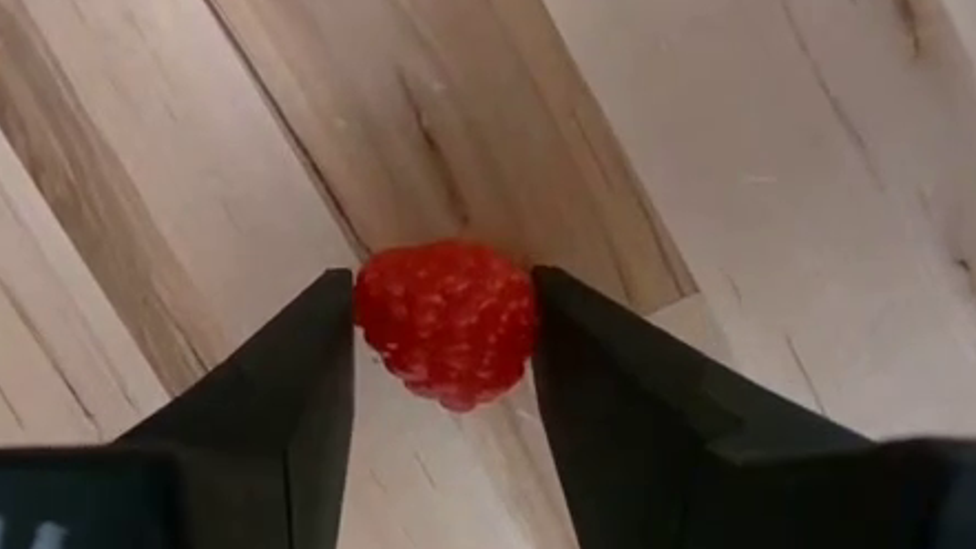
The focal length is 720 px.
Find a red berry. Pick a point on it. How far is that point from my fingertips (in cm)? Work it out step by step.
Where the fingertips would meet: at (453, 297), depth ≈ 10.9 cm
Red berry: at (445, 299), depth ≈ 9.6 cm
Forward = object depth - fingertip depth = 9.6 - 10.9 = -1.3 cm
Right of the fingertips ≈ -0.2 cm
Down from the fingertips ≈ -0.2 cm
Straight-line distance = sqrt(forward^2 + right^2 + down^2) = sqrt((-1.3)^2 + (-0.2)^2 + (-0.2)^2) = 1.3 cm
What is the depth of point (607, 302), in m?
0.091
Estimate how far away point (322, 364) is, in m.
0.074
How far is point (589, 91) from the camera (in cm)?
9.9
